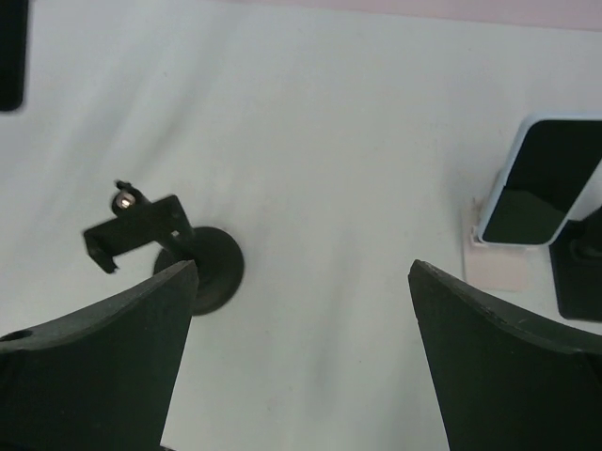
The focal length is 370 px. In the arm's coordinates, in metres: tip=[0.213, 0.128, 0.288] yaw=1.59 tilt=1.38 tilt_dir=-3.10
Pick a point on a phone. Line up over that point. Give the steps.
Phone: at (555, 157)
Spot straight below the gripper: (333, 364)
Gap right in the image ≈ 0.201 m
Gap up in the image ≈ 0.142 m
Image right, in the arm's axes = (cos(yaw), sin(yaw)) = (cos(1.59), sin(1.59)) = (-0.019, 1.000)
Image up, in the arm's axes = (-sin(yaw), cos(yaw)) = (-1.000, -0.019)
Move = gap right * image right + gap up * image up = 0.201 * (-0.019, 1.000) + 0.142 * (-1.000, -0.019) = (-0.146, 0.198) m
New position = tip + move = (0.213, 0.128) + (-0.146, 0.198) = (0.067, 0.326) m
Length of the move = sqrt((-0.146)^2 + 0.198^2) = 0.246 m
Lined up already (within 0.02 m)? 0.246 >= 0.02, so no
